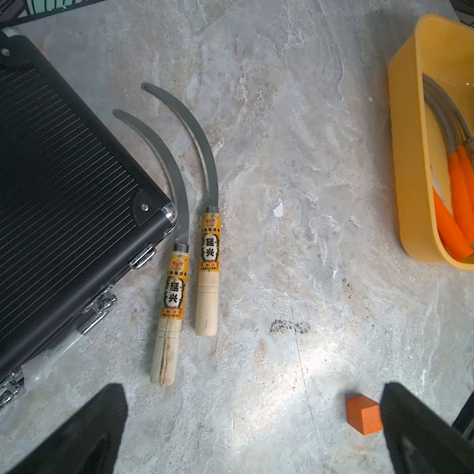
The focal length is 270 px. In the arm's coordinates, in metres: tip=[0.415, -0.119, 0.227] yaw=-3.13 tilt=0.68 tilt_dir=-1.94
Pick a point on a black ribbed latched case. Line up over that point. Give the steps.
Black ribbed latched case: at (21, 211)
Going straight down, the gripper lands at: (198, 321)
Offset right in the image ~ -0.146 m
Offset up in the image ~ 0.092 m
Image right, in the arm's axes = (cos(yaw), sin(yaw)) = (cos(-3.13), sin(-3.13)) = (-1.000, -0.012)
Image up, in the arm's axes = (-sin(yaw), cos(yaw)) = (0.012, -1.000)
Move = offset right * image right + offset up * image up = -0.146 * (-1.000, -0.012) + 0.092 * (0.012, -1.000) = (0.147, -0.090) m
Target = tip + move = (0.415, -0.119) + (0.147, -0.090) = (0.562, -0.209) m
Distance to move = sqrt(0.147**2 + (-0.090)**2) = 0.172 m
Lined up already (within 0.02 m)? 0.172 >= 0.02, so no
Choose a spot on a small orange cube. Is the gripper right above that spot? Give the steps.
Small orange cube: at (363, 413)
Going straight down, the gripper lands at: (198, 321)
Offset right in the image ~ 0.205 m
Offset up in the image ~ -0.111 m
Image right, in the arm's axes = (cos(yaw), sin(yaw)) = (cos(-3.13), sin(-3.13)) = (-1.000, -0.012)
Image up, in the arm's axes = (-sin(yaw), cos(yaw)) = (0.012, -1.000)
Move = offset right * image right + offset up * image up = 0.205 * (-1.000, -0.012) + (-0.111) * (0.012, -1.000) = (-0.206, 0.109) m
Target = tip + move = (0.415, -0.119) + (-0.206, 0.109) = (0.209, -0.010) m
Distance to move = sqrt((-0.206)**2 + 0.109**2) = 0.233 m
Lined up (within 0.02 m)? 0.233 >= 0.02, so no
